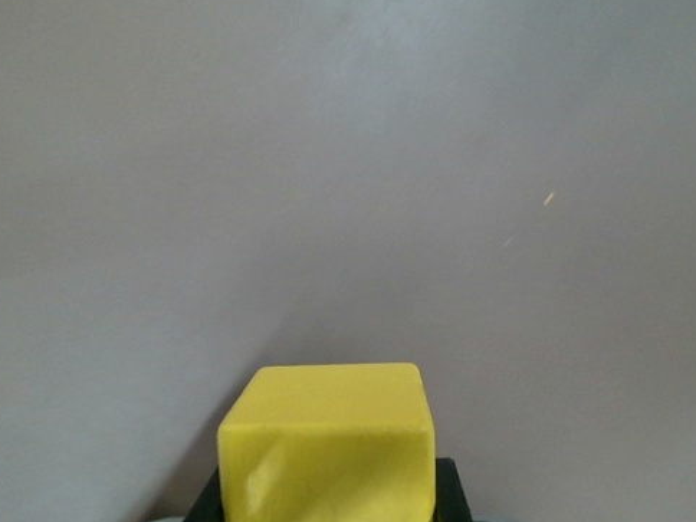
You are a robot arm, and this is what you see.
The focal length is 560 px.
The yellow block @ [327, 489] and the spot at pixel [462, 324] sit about 33.0cm from each other.
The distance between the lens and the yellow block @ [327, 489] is 12.2cm.
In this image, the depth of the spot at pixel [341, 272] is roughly 43.2cm.
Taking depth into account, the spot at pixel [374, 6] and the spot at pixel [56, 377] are 37.3cm apart.
